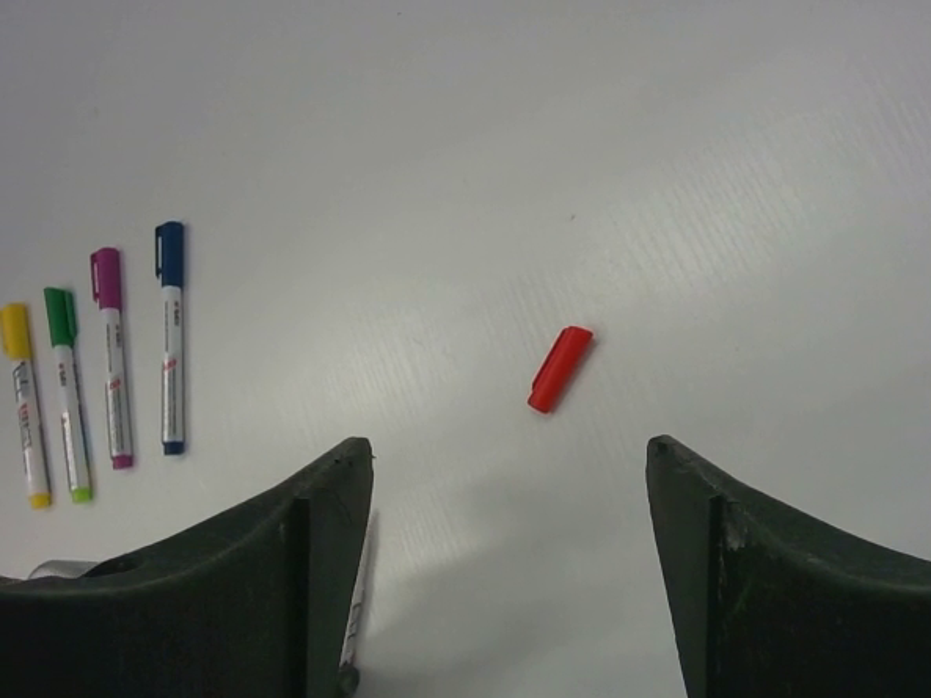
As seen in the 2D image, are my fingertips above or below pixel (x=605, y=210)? Below.
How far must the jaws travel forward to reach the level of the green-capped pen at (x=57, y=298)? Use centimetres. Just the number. 20.9
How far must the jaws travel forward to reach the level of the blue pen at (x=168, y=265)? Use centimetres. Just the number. 20.2
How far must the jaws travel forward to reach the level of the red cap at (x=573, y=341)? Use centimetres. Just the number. 10.4
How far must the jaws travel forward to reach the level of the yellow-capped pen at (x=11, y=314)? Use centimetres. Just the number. 21.0
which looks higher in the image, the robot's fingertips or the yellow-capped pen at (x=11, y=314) The yellow-capped pen at (x=11, y=314).
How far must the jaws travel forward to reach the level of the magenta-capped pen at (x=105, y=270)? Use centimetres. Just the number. 21.3
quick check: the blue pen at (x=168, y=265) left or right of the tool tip left
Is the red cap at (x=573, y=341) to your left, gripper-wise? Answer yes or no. No.
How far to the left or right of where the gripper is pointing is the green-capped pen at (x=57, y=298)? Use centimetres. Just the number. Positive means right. -29.3
